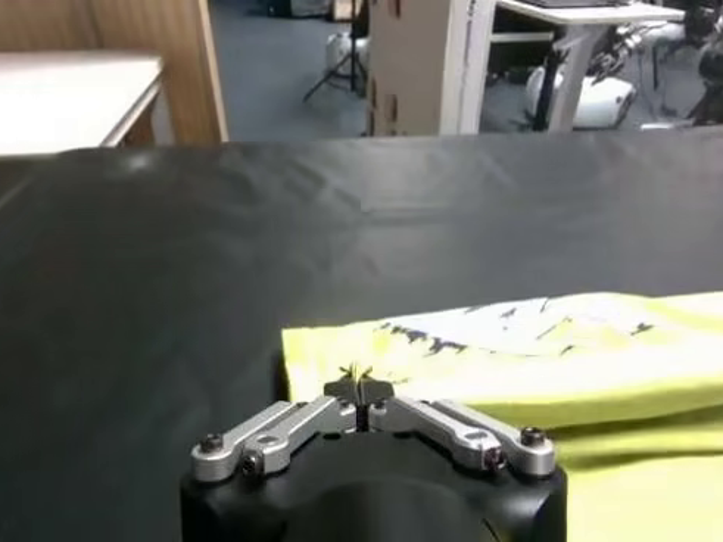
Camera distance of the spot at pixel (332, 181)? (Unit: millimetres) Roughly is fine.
508
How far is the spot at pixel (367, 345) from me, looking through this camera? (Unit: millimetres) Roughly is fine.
288
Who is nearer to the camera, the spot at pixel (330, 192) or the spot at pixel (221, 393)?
spot at pixel (221, 393)
